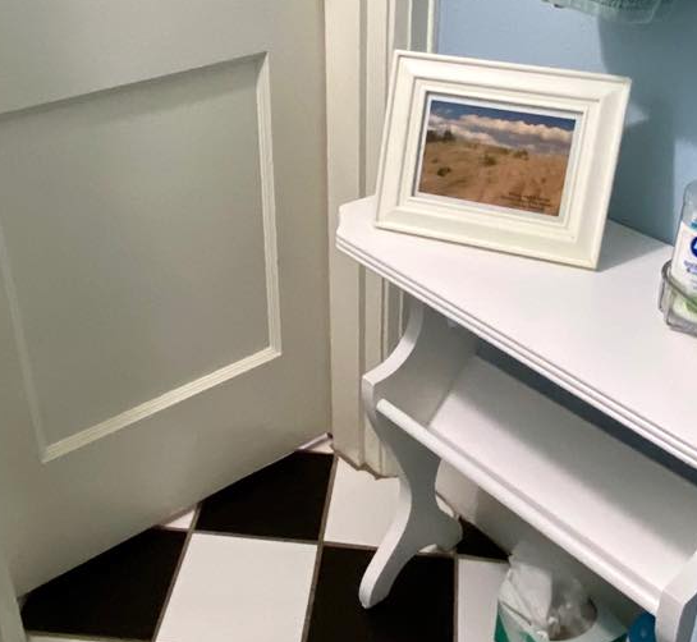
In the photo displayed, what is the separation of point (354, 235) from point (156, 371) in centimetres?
46

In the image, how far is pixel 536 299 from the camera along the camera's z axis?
1.16 m

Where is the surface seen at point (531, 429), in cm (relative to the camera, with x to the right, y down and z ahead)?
(22, 13, 134)

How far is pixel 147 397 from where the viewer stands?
1.65 m

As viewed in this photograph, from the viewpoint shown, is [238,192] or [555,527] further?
[238,192]

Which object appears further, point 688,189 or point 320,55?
point 320,55

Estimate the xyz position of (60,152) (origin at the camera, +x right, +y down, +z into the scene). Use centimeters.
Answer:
(-35, -20, 139)

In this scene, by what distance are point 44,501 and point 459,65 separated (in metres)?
0.84

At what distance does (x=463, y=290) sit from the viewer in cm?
119

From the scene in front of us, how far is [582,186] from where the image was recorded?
3.94 ft

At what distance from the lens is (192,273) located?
62.8 inches

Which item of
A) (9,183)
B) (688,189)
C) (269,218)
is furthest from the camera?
(269,218)

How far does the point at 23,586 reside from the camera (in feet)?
5.35

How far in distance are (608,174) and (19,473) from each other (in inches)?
35.1

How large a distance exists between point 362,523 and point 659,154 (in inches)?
31.0

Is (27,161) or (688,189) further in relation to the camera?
(27,161)

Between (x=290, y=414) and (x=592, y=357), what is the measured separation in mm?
856

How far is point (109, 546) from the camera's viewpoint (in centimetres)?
171

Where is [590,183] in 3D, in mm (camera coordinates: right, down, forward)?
(262, -148, 1196)

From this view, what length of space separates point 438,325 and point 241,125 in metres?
0.40

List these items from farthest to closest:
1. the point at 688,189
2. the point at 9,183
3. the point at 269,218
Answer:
1. the point at 269,218
2. the point at 9,183
3. the point at 688,189

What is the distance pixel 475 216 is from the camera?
127cm

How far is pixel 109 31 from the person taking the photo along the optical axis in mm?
1353
